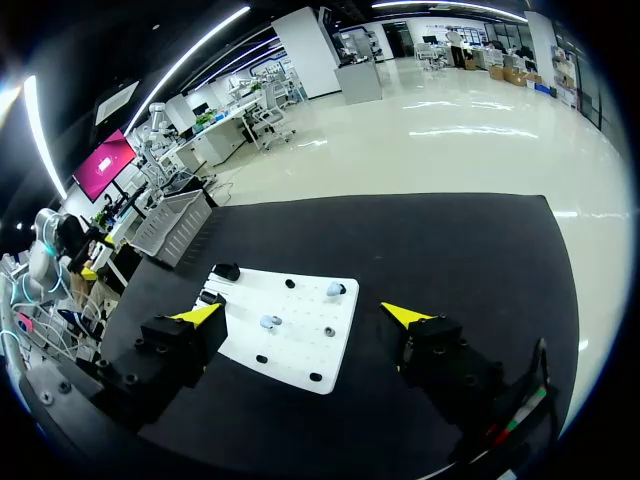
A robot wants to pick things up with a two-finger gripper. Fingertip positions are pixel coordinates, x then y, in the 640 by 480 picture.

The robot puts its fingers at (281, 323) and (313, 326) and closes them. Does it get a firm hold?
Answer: No

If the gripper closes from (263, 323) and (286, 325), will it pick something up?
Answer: Yes

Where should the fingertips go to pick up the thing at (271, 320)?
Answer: [[262, 334], [288, 319]]

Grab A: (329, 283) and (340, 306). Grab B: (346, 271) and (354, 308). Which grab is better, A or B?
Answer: A

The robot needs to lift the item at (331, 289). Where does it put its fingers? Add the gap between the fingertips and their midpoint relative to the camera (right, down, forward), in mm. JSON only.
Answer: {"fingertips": [[324, 295], [351, 290]], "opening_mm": 38, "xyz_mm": [39, 79, 272]}

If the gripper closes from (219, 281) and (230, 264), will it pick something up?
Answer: Yes

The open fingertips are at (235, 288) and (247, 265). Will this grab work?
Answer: No

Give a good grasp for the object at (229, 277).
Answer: [[223, 287], [236, 261]]

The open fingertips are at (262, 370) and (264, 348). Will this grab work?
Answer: Yes

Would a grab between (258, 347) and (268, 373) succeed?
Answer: Yes

